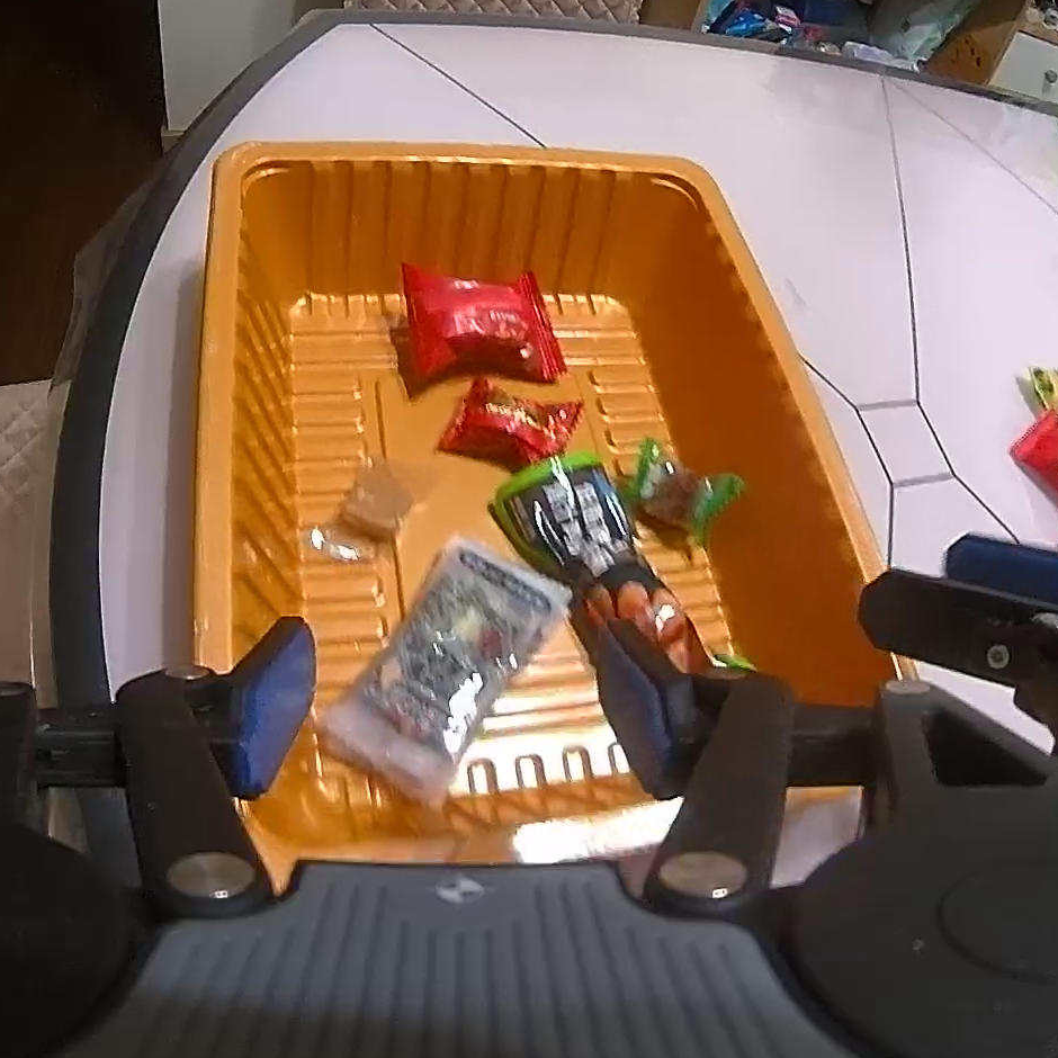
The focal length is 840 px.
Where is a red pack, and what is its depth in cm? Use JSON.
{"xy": [464, 325], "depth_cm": 33.3}
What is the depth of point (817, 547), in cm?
27.0
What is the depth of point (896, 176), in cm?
52.2
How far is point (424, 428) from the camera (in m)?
0.337
